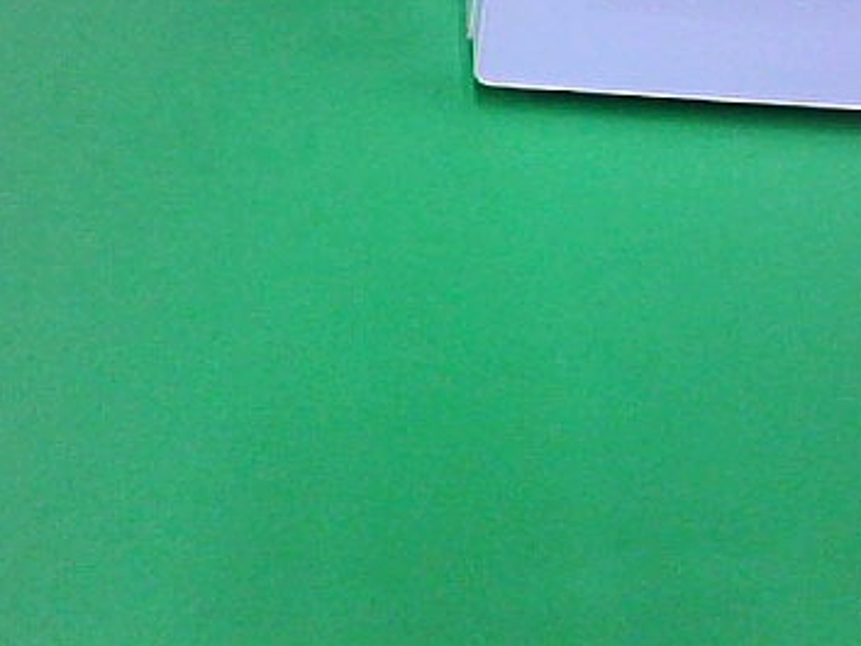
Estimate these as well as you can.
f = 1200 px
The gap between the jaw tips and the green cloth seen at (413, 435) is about twenty-eight centimetres.
